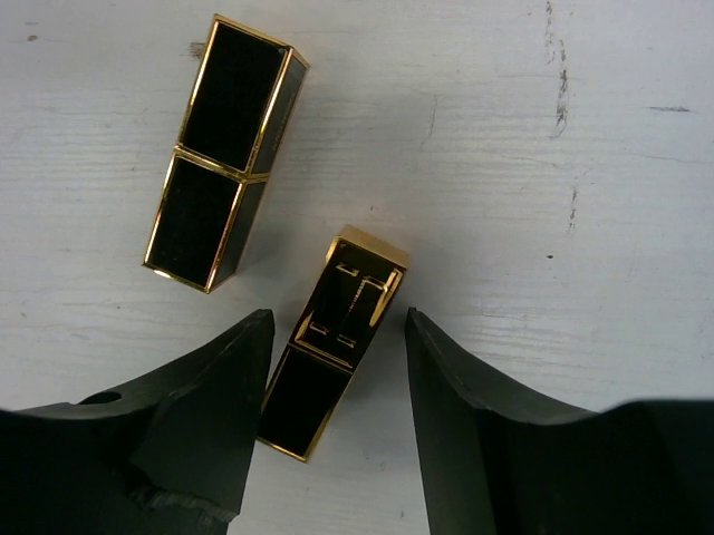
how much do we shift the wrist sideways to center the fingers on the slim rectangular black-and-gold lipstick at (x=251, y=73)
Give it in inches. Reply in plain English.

The side offset from the fingertips to the slim rectangular black-and-gold lipstick at (x=251, y=73) works out to 0.9 in left.

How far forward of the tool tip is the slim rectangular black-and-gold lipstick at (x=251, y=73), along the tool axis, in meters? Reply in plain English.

In the pointing direction, the distance still to close between the jaws and the slim rectangular black-and-gold lipstick at (x=251, y=73) is 0.032 m.

